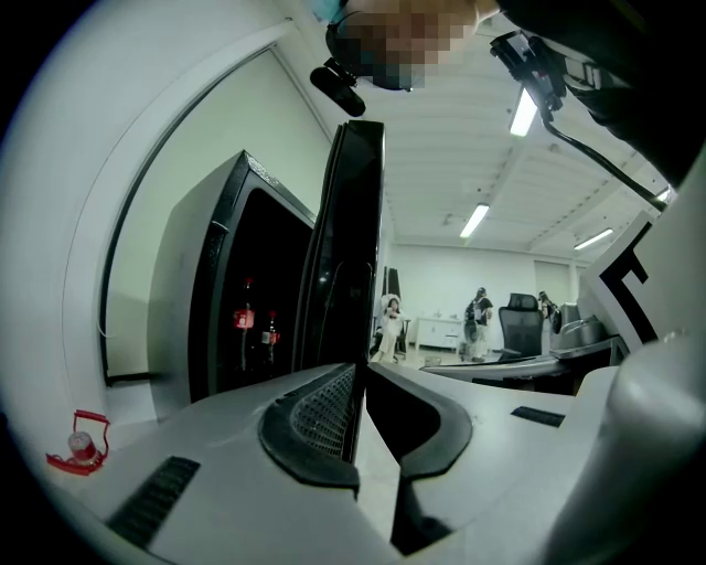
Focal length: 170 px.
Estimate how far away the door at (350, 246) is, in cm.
11.4
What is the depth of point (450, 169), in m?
2.089
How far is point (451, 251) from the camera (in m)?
4.025
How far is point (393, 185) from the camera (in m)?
2.776
